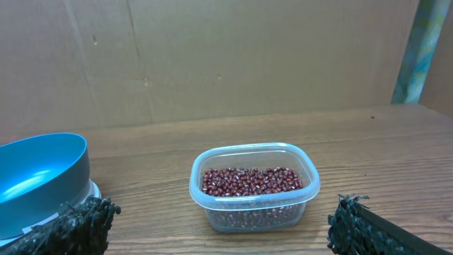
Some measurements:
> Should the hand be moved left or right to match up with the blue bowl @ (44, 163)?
left
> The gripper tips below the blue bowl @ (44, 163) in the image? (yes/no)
yes
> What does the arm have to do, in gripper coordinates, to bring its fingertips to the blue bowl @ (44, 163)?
left: 11.5 inches; down: 5.4 inches; forward: 9.3 inches
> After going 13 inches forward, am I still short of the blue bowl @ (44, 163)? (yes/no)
no
